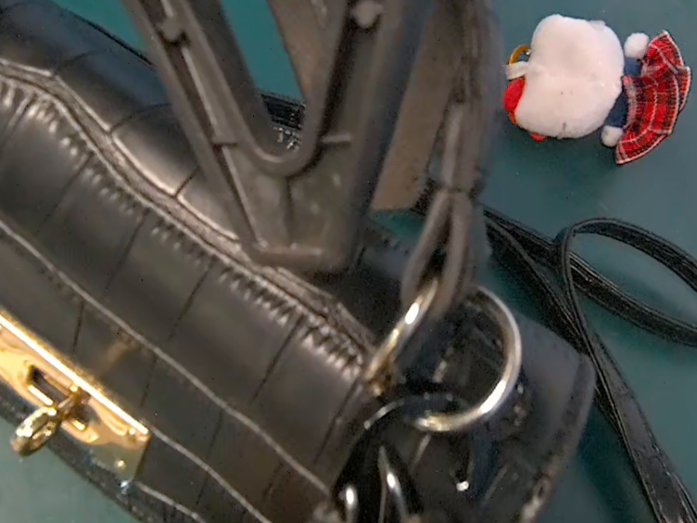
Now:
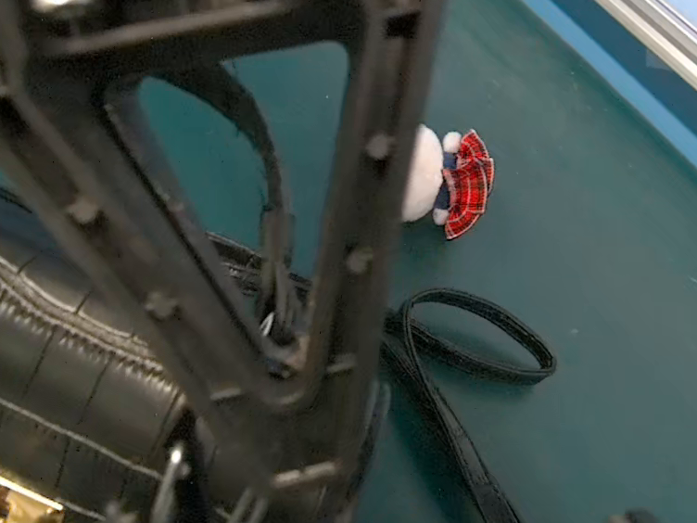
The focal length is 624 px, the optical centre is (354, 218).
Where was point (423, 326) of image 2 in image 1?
[583, 261]
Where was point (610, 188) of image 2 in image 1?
out of view
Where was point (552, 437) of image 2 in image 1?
out of view
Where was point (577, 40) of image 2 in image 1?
out of view
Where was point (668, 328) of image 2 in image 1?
out of view
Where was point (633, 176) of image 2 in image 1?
out of view
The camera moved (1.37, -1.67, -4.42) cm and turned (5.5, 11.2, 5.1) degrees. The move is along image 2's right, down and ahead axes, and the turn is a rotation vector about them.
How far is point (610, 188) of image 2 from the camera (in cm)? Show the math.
Same point in image 1: out of view, so can't triangulate
Estimated depth ≈ 52.9 cm
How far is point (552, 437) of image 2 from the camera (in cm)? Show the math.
Same point in image 1: out of view, so can't triangulate
Estimated depth ≈ 34.6 cm
